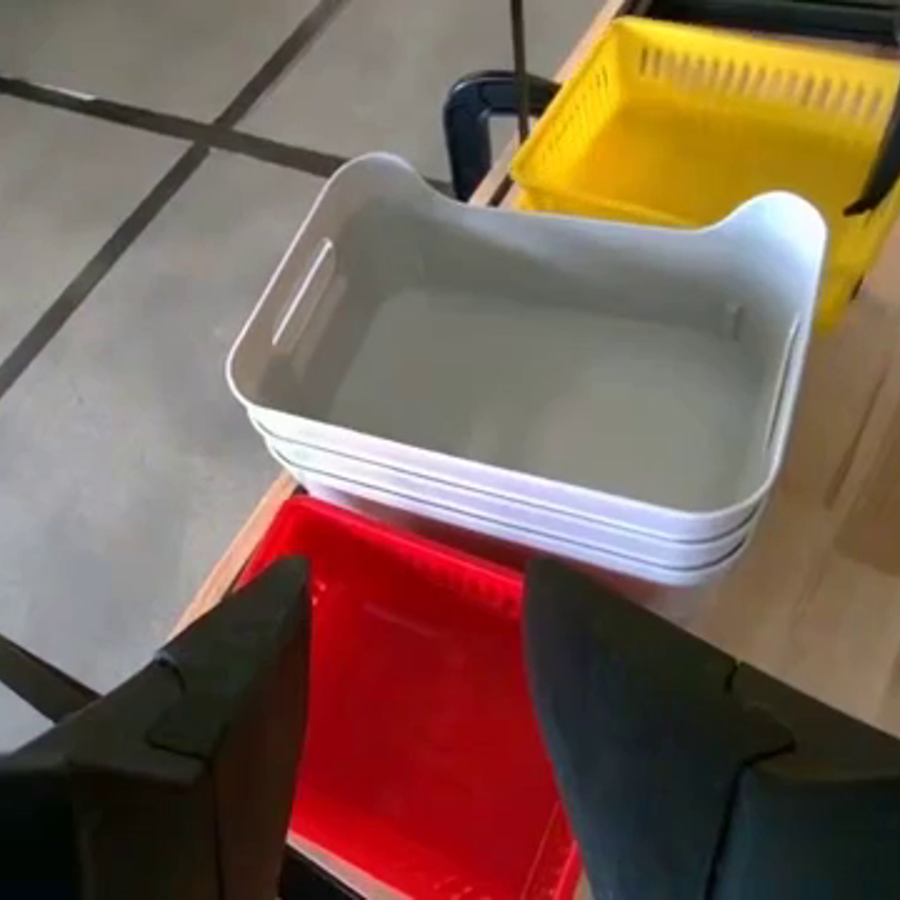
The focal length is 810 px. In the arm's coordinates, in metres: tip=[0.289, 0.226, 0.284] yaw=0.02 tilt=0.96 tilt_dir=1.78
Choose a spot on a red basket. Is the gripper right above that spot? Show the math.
Red basket: pixel (428, 776)
Going straight down, the gripper lands at: (555, 862)
Gap right in the image ≈ -0.052 m
Gap up in the image ≈ 0.037 m
Image right, in the arm's axes = (cos(yaw), sin(yaw)) = (cos(0.02), sin(0.02)) = (1.000, 0.020)
Image up, in the arm's axes = (-sin(yaw), cos(yaw)) = (-0.020, 1.000)
Move = gap right × image right + gap up × image up = -0.052 × (1.000, 0.020) + 0.037 × (-0.020, 1.000) = (-0.053, 0.036) m
New position = tip + move = (0.289, 0.226) + (-0.053, 0.036) = (0.236, 0.262) m
Length of the move = √((-0.053)² + 0.036²) = 0.064 m
Lined up (within 0.02 m)? 0.064 ≥ 0.02, so no
